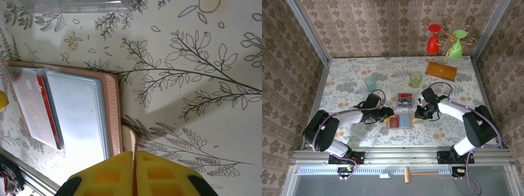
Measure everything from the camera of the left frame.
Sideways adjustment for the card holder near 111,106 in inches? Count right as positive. -0.6
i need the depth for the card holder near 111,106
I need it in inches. 4.5
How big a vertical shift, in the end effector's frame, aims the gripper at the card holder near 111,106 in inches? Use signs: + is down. -0.7
